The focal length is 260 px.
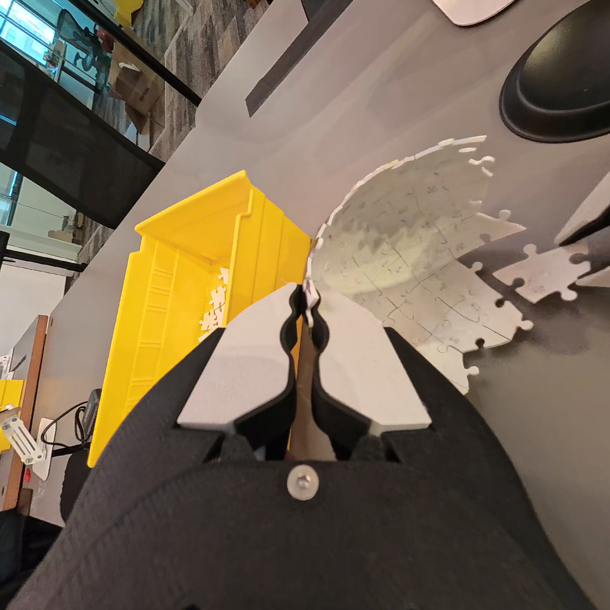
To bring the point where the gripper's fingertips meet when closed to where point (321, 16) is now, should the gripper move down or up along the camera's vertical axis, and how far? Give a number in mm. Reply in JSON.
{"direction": "up", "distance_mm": 361}

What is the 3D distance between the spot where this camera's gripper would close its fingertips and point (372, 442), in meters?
0.095

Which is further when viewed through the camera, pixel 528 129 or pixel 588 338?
pixel 528 129

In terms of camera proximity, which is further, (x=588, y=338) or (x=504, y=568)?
(x=588, y=338)

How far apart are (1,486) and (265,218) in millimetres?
1598

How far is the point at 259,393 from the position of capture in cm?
7.1

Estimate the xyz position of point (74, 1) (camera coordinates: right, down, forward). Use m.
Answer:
(-0.919, -1.212, 1.020)

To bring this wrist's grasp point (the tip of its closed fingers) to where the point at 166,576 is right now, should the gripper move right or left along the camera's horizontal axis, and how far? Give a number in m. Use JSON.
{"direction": "left", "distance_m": 0.021}

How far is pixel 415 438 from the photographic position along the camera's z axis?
60 mm

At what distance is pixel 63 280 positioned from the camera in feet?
13.482

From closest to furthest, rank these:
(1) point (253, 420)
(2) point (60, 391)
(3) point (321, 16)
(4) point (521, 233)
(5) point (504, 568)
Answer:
(5) point (504, 568)
(1) point (253, 420)
(4) point (521, 233)
(3) point (321, 16)
(2) point (60, 391)

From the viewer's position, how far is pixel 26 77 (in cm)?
66.7

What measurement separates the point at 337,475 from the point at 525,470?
16.5 cm

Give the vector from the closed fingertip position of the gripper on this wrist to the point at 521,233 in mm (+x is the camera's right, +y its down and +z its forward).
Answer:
(140, -36, 22)

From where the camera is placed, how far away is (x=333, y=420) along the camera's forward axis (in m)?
0.070

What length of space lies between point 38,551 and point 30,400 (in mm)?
680

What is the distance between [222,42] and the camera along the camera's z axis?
2156 mm

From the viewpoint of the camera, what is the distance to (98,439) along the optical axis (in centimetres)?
28.3

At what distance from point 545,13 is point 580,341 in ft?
0.743

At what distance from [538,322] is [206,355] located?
18.5cm

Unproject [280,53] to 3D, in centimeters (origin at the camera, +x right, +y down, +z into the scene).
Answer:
(-3.6, -36.6, 37.2)

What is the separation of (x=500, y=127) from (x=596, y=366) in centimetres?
16.8

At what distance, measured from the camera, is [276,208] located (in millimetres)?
223

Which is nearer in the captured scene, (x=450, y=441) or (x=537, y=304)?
(x=450, y=441)

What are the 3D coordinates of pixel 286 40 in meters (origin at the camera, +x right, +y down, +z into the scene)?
(-0.027, -0.381, 0.369)

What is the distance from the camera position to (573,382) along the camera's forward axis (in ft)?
0.460

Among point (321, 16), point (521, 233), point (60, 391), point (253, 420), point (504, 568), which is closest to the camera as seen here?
point (504, 568)
